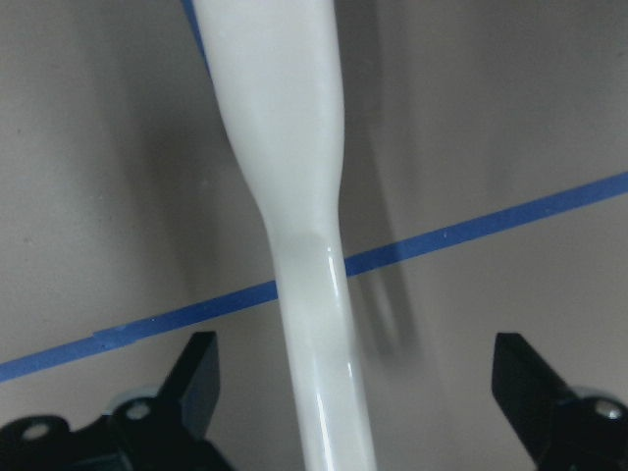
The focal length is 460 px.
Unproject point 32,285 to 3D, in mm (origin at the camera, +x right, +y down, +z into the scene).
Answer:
(-132, 23, 209)

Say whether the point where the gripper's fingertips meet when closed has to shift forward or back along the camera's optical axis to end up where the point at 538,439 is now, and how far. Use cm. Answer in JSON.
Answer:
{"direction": "back", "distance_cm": 4.6}

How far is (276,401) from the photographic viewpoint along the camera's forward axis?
239 millimetres

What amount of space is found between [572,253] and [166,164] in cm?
18.8

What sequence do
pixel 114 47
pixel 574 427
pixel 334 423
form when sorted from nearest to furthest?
pixel 574 427
pixel 334 423
pixel 114 47

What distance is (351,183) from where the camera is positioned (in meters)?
0.20

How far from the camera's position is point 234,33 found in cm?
12.4

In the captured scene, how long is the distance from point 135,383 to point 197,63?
15.8cm

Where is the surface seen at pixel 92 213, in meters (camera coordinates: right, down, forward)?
(-0.099, -0.009, 0.198)

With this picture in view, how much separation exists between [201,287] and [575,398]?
157mm

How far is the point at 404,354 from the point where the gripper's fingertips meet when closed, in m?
0.08

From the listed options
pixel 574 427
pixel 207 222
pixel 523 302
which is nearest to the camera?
pixel 574 427

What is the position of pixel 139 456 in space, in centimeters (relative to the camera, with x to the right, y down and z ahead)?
(-3.3, 4.1, 8.4)

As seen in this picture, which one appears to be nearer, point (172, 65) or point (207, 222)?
point (172, 65)

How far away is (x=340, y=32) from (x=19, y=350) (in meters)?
0.21

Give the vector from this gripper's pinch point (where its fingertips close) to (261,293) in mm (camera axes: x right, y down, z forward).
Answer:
(-40, -11, 56)

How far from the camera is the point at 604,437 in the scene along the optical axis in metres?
0.09

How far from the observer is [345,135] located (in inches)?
7.50

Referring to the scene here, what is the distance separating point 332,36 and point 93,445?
11.9 cm

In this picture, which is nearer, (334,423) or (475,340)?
(334,423)

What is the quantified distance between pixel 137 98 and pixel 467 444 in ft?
0.79

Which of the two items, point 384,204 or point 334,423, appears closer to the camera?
point 334,423

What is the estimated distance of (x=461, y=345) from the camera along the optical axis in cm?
23.1

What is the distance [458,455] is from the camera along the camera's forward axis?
0.845 feet

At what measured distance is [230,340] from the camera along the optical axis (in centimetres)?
22.4

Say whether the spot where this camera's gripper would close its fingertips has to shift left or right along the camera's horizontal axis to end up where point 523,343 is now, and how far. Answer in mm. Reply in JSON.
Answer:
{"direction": "right", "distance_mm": 47}

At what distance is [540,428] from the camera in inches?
4.44
